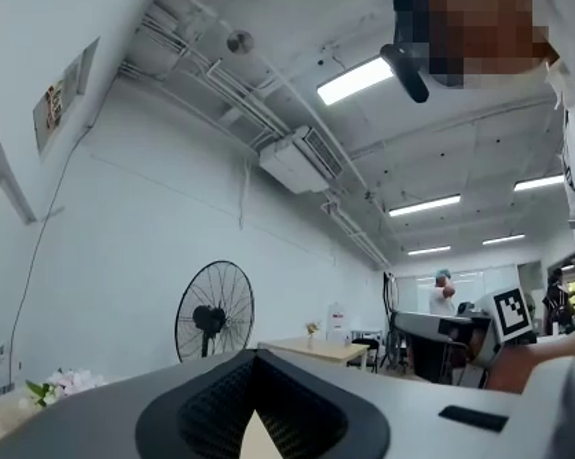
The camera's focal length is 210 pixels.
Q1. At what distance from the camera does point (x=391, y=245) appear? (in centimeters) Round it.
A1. Point (x=391, y=245) has a depth from the camera of 737 cm.

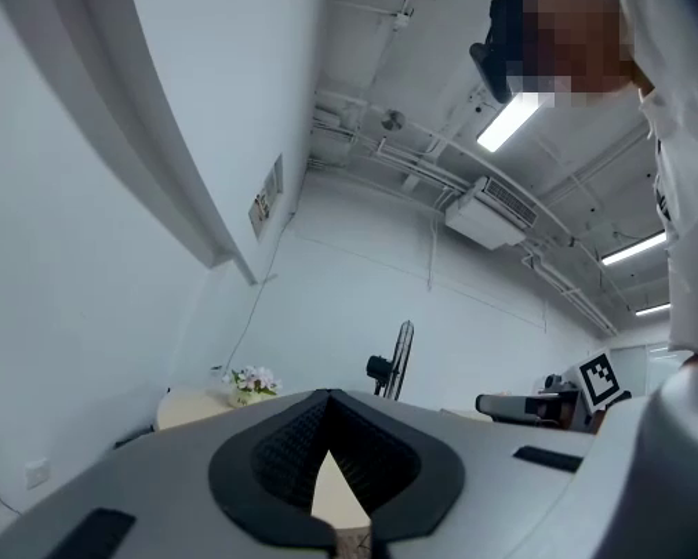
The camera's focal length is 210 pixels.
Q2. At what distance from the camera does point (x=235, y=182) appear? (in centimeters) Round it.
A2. Point (x=235, y=182) has a depth from the camera of 84 cm.

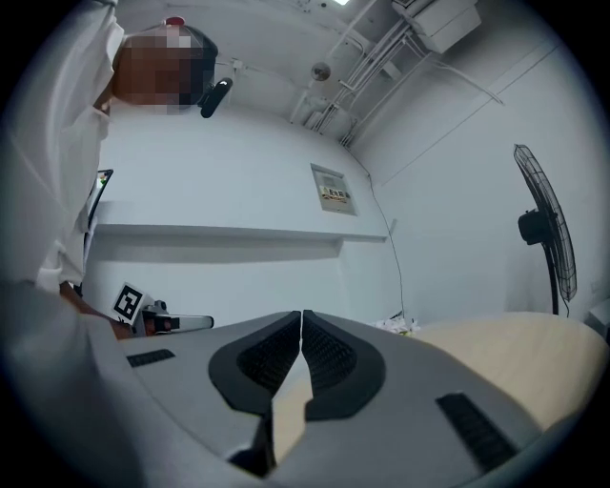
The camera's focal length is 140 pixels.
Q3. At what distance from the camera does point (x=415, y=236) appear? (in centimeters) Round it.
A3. Point (x=415, y=236) has a depth from the camera of 134 cm.

